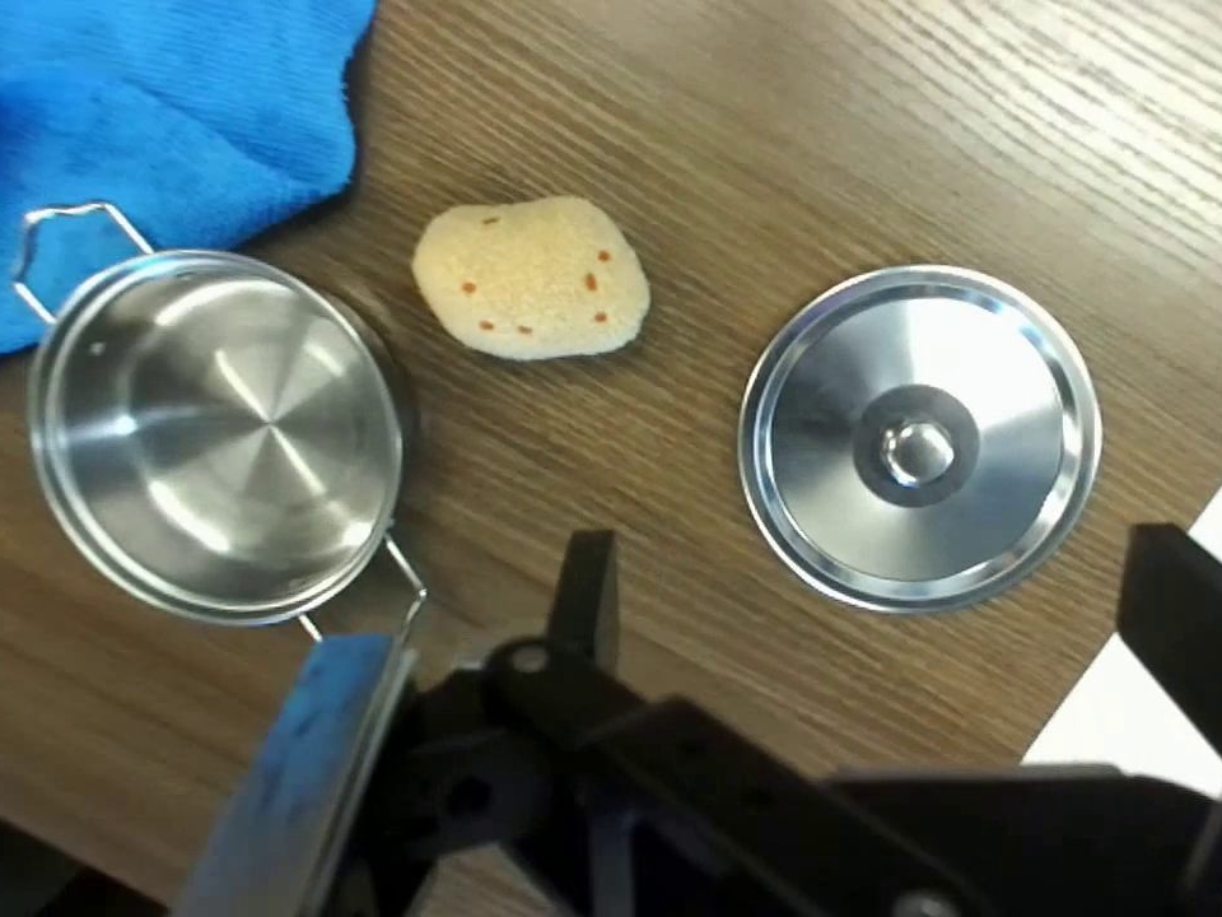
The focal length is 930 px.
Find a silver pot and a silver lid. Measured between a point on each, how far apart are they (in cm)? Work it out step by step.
Silver pot: at (209, 473), depth ≈ 26.7 cm
Silver lid: at (838, 510), depth ≈ 27.1 cm
Difference in the image plane ≈ 18.0 cm
Depth difference = 27.1 − 26.7 = 0.4 cm
Distance = √(difference in the image plane² + depth difference²) = √(18.0² + 0.4²) = 18.0 cm
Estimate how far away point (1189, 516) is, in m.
0.272
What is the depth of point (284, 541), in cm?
27.1
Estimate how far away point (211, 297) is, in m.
0.254
